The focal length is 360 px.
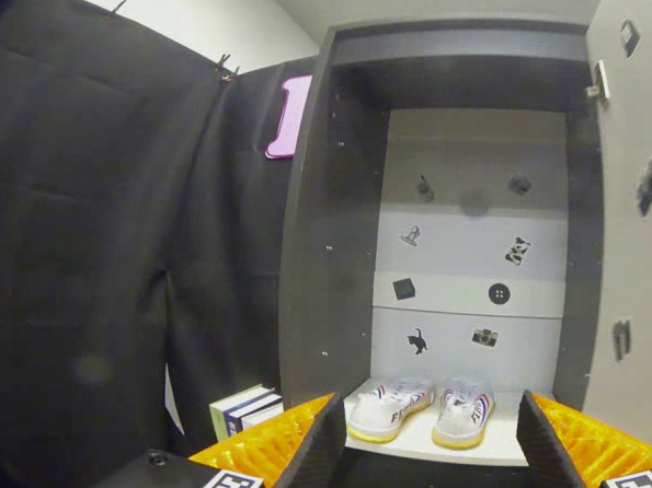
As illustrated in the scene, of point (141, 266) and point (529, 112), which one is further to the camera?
point (141, 266)

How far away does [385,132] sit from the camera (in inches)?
26.18

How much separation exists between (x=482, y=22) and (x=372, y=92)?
0.810 feet

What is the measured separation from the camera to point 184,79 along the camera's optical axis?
3.748ft

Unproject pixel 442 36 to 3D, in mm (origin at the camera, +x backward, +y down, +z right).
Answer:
(-391, -324, 128)

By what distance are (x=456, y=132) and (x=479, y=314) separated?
0.39 meters

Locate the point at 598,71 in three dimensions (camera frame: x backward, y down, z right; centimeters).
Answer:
(-27.4, -23.7, 28.3)

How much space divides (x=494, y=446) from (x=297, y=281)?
337 millimetres

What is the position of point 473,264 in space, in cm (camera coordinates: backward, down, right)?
(-57.6, 4.0, 25.1)

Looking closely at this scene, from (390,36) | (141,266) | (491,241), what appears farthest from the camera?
(141,266)

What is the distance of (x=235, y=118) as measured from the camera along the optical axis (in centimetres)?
115.5

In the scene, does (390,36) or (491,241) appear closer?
(390,36)

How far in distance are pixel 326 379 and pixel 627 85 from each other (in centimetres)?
54.6

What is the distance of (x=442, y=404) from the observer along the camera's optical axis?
1.449 feet

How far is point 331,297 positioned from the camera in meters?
0.51

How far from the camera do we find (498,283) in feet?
1.81

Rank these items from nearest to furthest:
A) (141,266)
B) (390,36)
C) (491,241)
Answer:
(390,36), (491,241), (141,266)

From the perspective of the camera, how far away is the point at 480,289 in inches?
22.23

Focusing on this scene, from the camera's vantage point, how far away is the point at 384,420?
1.180 ft

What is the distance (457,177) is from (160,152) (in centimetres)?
96.0

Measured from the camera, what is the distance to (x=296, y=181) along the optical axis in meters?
0.44

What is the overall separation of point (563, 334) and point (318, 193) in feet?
1.50

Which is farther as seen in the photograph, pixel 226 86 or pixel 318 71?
pixel 226 86
